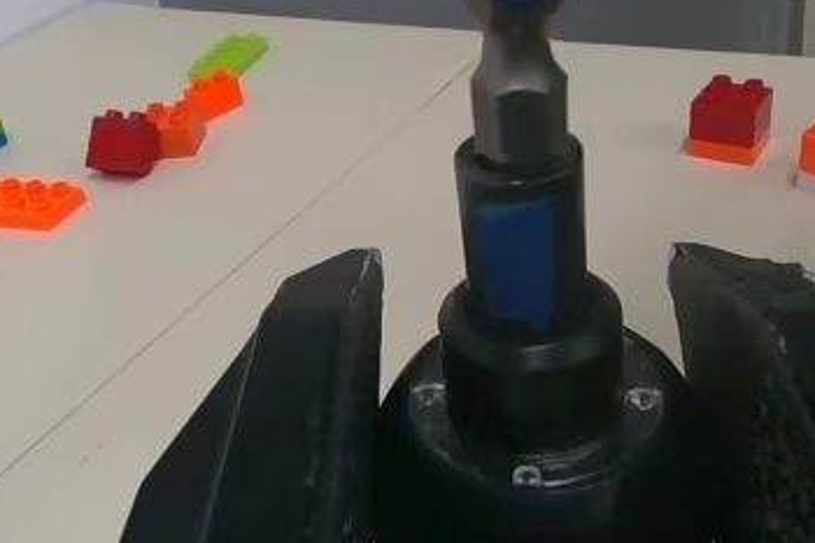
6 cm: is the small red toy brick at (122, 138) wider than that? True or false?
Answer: False
